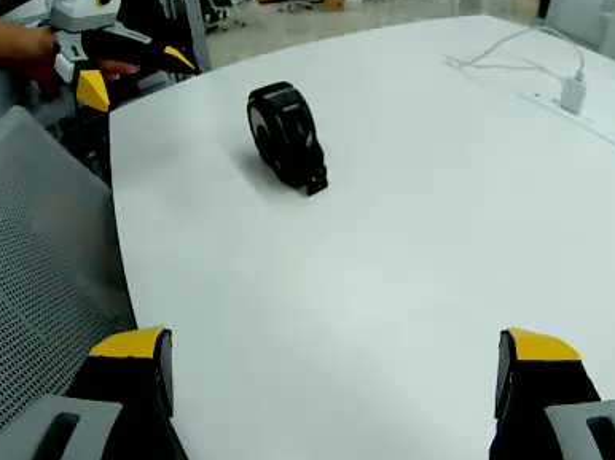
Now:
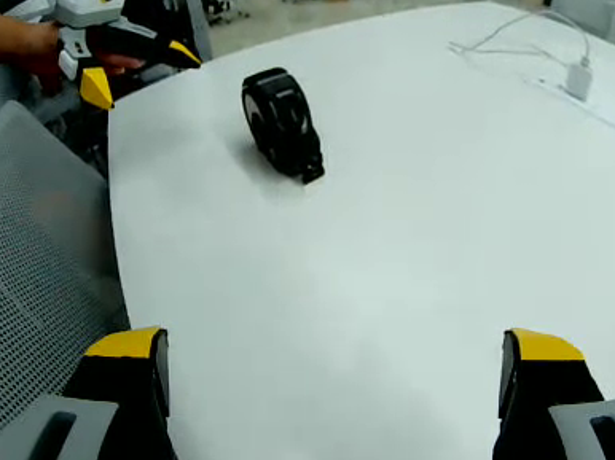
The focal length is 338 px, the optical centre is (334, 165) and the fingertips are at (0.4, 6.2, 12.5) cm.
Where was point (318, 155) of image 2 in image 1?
[322, 168]
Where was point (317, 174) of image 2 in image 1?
[322, 186]
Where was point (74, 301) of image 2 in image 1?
[75, 306]
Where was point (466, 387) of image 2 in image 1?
[463, 389]
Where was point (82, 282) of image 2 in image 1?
[81, 287]
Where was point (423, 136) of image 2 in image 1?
[422, 148]
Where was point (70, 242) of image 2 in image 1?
[72, 247]
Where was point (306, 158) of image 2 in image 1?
[311, 170]
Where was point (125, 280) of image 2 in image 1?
[129, 283]
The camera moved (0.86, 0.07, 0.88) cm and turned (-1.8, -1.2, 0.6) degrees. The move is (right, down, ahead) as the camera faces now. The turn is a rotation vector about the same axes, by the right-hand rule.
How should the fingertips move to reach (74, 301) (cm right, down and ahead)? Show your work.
Match in image 1: (75, 306)
Lens distortion: too large to triangulate
Depth by eye ≈ 18.4 cm
Right of the camera ≈ -19.7 cm
Down from the camera ≈ 10.3 cm
From the fingertips = (right, down, depth) − fingertips = (-19.7, 10.3, 18.4) − (0.4, 6.2, 12.5) = (-20.1, 4.1, 5.9) cm
Between the fingers? no
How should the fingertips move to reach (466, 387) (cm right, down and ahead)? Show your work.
Match in image 1: (463, 389)
Lens distortion: too large to triangulate
Depth by eye ≈ 15.0 cm
Right of the camera ≈ 7.4 cm
Down from the camera ≈ 12.5 cm
From the fingertips = (right, down, depth) − fingertips = (7.4, 12.5, 15.0) − (0.4, 6.2, 12.5) = (7.0, 6.3, 2.5) cm
Between the fingers? no
